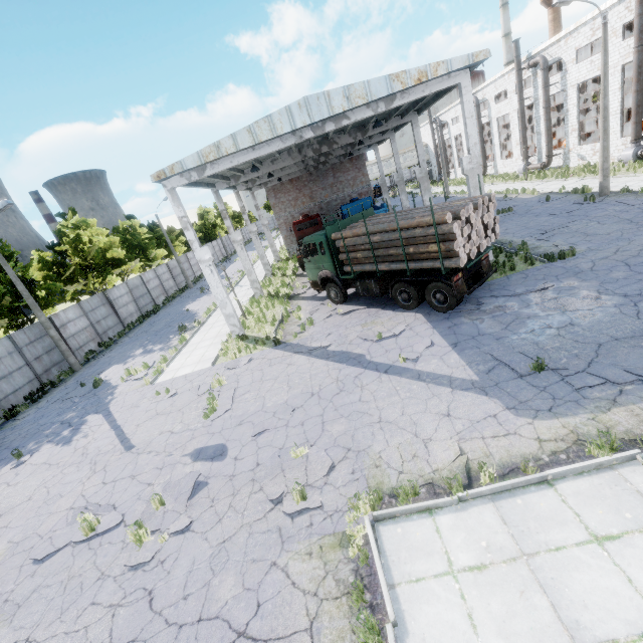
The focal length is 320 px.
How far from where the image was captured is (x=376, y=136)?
81.9ft

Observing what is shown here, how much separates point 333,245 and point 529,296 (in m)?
7.93

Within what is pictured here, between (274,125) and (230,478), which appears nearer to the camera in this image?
(230,478)

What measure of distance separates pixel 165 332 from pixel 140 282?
12194mm

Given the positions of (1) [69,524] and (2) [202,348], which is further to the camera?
(2) [202,348]

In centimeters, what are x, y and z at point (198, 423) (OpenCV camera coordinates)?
(-402, 333, 1050)

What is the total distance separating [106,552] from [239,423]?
401cm

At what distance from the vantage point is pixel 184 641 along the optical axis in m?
4.93

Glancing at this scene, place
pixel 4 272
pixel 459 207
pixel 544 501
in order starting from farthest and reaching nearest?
pixel 4 272
pixel 459 207
pixel 544 501

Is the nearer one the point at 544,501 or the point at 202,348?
the point at 544,501

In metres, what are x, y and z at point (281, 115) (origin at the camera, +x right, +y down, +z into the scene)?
(-1.58, -8.24, 12.83)

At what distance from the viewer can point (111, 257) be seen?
106 ft

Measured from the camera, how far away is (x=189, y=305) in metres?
29.3

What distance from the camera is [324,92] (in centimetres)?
1259

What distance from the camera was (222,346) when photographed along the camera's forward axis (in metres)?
15.7

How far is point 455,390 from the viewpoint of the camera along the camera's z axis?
26.5 ft

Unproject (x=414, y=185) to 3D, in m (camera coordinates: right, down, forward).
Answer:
(21.17, -31.02, 73.25)

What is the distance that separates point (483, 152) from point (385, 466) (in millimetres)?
50924

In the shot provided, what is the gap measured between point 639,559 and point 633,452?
5.64 ft

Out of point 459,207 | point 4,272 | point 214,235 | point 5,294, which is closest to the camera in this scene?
point 459,207

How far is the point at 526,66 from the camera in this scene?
32.0m

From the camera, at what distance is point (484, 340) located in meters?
9.65

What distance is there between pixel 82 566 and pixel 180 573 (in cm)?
263
